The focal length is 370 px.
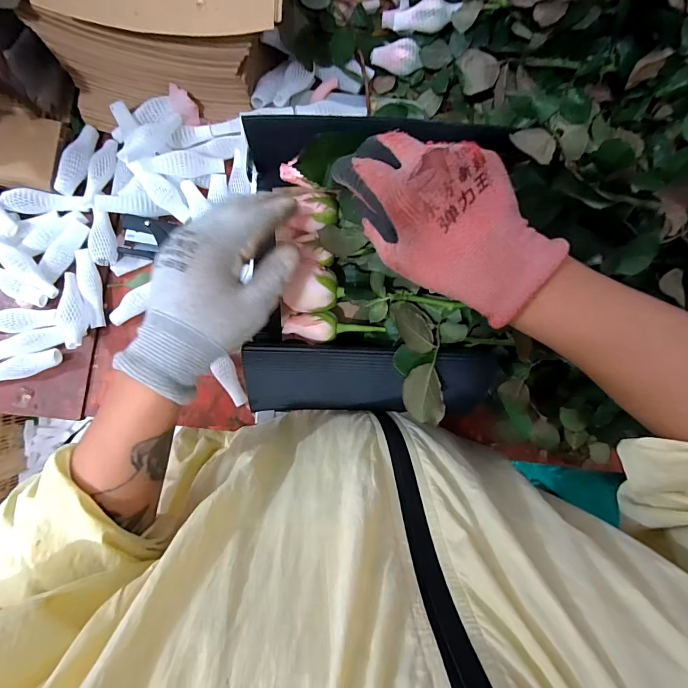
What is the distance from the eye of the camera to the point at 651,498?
0.889 ft

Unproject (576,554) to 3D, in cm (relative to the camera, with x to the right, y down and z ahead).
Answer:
(11.8, 10.6, 19.8)

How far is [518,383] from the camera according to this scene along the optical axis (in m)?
0.313

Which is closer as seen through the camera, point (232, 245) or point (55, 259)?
point (232, 245)

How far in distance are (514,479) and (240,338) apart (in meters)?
0.225

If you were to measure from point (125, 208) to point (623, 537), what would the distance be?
21.46 inches

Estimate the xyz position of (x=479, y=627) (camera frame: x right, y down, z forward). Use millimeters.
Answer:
(57, 120, 165)

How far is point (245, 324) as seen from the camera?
236 mm

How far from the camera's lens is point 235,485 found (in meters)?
0.241

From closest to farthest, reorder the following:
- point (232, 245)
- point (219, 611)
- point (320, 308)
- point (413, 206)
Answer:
point (219, 611) < point (413, 206) < point (232, 245) < point (320, 308)

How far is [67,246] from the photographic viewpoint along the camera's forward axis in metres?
0.423

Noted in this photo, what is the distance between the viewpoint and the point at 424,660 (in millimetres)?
147

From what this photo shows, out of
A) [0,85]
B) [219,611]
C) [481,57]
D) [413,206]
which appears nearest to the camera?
[219,611]

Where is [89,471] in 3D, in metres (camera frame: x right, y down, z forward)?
(-0.158, 0.078, 0.230)

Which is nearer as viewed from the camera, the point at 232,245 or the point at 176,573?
the point at 176,573

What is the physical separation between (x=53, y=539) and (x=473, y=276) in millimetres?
290

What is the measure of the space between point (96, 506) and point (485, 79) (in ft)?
1.828

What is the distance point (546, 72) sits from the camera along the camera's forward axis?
0.488 meters

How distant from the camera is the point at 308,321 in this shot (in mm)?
316

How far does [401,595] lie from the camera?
174 millimetres

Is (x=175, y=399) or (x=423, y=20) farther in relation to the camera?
(x=423, y=20)

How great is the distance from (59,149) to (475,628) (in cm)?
58.6

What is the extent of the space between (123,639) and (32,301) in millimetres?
414
